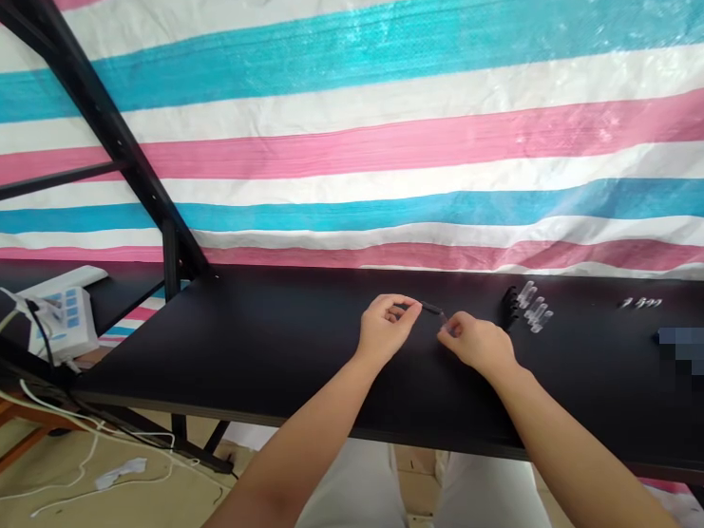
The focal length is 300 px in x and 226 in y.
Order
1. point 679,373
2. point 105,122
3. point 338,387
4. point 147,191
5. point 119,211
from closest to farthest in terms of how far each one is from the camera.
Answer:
point 338,387 → point 679,373 → point 105,122 → point 147,191 → point 119,211

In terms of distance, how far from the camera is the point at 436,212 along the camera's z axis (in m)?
0.517

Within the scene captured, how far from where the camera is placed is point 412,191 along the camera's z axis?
485 mm

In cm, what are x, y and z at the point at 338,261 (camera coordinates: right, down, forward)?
(-2.7, -0.5, 63.1)

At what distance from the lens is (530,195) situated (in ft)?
1.532

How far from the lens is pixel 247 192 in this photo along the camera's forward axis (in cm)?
52.1

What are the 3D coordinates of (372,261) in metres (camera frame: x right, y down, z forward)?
(0.041, -0.005, 0.606)

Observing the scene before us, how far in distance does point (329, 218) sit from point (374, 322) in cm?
26.5

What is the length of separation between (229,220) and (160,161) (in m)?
0.160

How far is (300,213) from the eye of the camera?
52.9 cm

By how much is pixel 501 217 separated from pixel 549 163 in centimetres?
10.5

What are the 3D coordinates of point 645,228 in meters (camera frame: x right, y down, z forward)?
(0.451, -0.070, 0.485)

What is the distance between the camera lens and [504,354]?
0.345m

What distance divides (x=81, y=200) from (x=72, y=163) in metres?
0.133

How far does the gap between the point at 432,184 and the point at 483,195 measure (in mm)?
83

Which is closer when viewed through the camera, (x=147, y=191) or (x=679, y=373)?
(x=679, y=373)

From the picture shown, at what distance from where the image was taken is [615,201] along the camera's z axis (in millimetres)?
471

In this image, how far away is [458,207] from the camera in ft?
1.657

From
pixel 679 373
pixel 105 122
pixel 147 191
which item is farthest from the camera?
pixel 147 191

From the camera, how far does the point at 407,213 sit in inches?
20.45

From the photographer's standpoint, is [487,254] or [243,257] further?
[243,257]

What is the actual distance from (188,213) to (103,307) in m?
0.289

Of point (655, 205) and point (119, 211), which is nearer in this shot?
point (655, 205)
